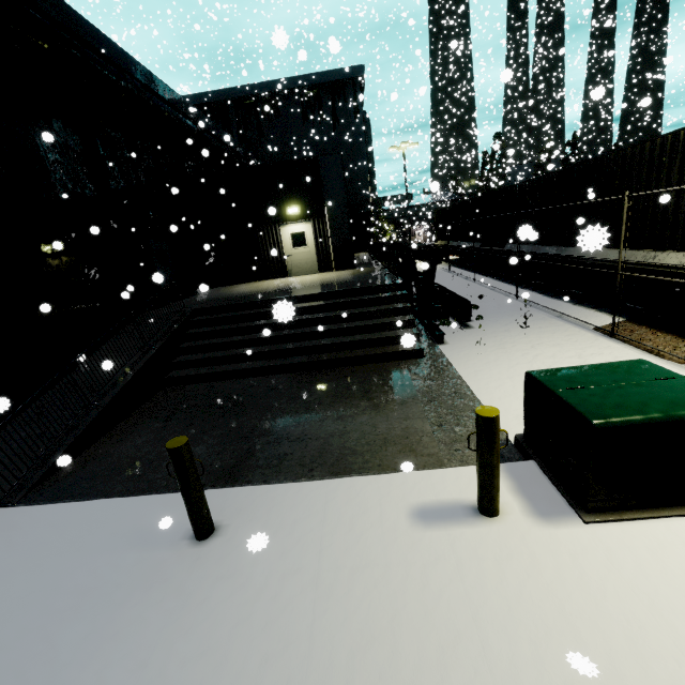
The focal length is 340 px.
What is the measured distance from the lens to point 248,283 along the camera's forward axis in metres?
16.7

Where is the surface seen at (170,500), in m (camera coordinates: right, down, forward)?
(-2.19, 2.01, 4.37)

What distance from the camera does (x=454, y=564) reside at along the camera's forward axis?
3037mm

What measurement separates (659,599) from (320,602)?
102 inches

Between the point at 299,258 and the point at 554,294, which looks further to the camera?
the point at 299,258

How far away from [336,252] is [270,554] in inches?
561

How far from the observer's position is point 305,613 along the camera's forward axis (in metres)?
2.81

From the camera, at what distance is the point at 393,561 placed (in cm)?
315

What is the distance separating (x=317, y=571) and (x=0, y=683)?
2.49 meters

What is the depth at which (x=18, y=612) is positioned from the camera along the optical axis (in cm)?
316

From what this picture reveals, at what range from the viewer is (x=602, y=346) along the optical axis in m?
7.65

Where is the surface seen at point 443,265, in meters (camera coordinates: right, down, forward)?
(7.56, -5.72, 25.59)

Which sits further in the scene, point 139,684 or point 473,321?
point 473,321

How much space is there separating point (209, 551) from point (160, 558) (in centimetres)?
52

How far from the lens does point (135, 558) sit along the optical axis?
11.7ft

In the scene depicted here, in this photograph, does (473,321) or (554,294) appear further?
(554,294)

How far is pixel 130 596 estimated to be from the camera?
10.4 ft

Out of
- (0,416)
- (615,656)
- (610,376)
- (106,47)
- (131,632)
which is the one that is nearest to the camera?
(615,656)

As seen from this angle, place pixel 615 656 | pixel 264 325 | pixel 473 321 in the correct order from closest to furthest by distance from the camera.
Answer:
pixel 615 656 < pixel 264 325 < pixel 473 321

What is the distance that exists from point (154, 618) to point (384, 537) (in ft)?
6.97

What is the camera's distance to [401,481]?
4.14 meters

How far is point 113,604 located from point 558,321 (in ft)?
36.0

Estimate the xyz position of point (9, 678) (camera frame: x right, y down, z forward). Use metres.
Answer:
(-2.57, 2.59, 2.64)
